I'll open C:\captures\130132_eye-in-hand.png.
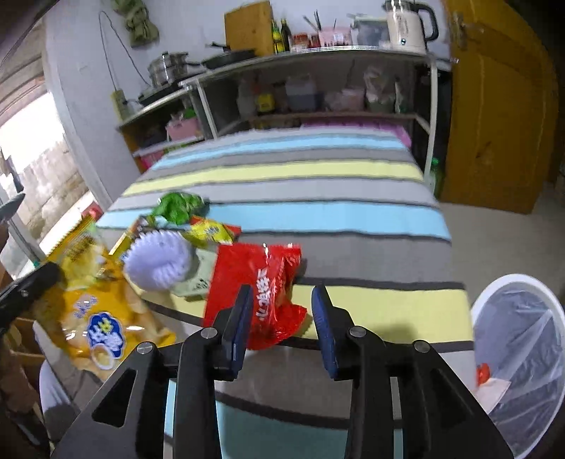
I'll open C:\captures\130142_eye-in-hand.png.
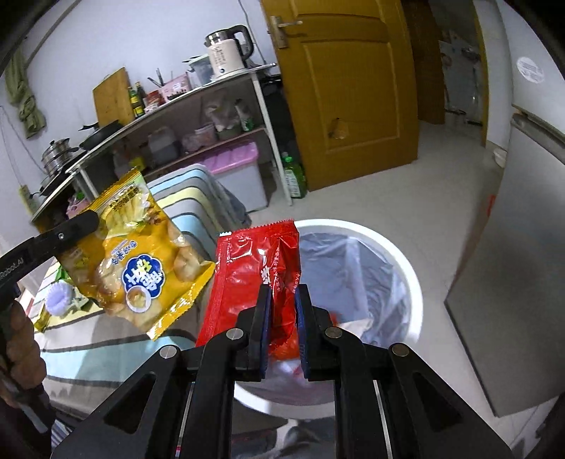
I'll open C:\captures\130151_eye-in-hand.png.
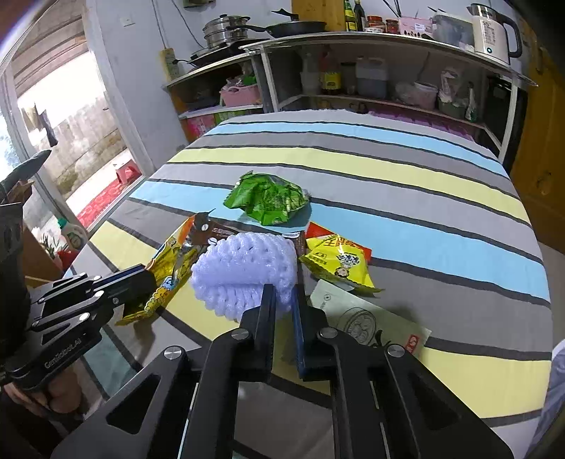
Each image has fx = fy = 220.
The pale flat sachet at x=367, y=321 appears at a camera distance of 11.7 cm.
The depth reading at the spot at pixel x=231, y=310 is 12.1 cm.
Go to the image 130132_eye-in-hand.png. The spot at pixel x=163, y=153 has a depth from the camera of 116.9 cm.
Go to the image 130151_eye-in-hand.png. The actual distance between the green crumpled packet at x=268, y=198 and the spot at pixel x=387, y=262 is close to 11.0 cm.
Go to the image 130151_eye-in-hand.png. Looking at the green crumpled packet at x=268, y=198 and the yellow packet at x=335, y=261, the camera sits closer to the yellow packet.
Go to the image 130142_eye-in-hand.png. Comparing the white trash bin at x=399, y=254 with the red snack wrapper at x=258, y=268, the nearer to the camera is the red snack wrapper.
